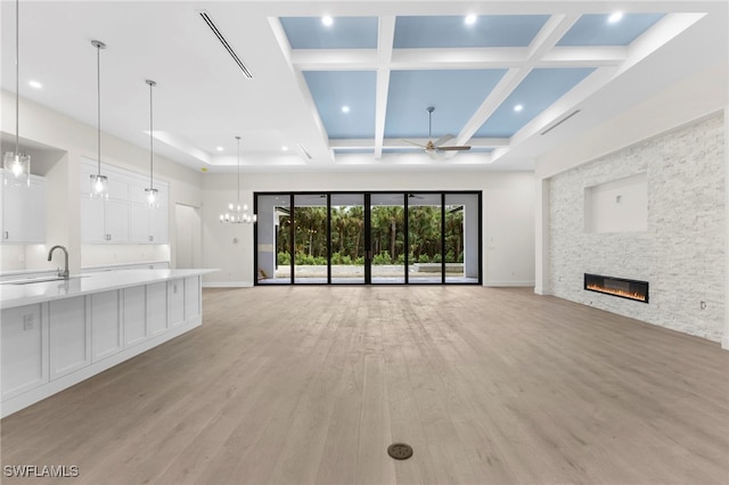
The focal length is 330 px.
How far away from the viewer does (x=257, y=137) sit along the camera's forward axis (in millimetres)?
7398

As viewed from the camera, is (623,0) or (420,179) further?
(420,179)

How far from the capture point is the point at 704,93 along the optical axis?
405 centimetres

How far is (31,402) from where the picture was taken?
255 centimetres

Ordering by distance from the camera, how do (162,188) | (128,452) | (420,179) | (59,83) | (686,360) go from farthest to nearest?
1. (420,179)
2. (162,188)
3. (59,83)
4. (686,360)
5. (128,452)

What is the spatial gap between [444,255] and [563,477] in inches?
324

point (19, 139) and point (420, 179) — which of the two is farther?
point (420, 179)

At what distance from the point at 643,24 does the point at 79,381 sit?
6.82 meters

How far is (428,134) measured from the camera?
7.41 m

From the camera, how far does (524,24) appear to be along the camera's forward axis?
3.60 meters

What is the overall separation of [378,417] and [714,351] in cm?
410

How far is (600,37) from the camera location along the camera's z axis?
3.86 meters

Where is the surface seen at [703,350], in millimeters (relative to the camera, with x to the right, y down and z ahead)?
(3879, 1232, 3740)

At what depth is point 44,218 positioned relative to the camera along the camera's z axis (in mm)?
5402

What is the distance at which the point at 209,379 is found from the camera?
300 cm

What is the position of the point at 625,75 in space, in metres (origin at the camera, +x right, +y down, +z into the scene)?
(3.39, -2.16, 4.24)

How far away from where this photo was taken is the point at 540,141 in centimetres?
691

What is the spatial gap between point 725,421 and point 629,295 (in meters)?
3.75

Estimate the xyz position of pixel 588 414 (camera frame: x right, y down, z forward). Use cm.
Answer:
(161, 124, 234)

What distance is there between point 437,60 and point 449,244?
21.4 ft

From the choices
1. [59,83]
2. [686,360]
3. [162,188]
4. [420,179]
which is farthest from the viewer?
[420,179]

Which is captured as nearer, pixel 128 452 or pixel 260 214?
pixel 128 452

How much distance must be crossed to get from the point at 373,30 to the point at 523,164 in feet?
22.0
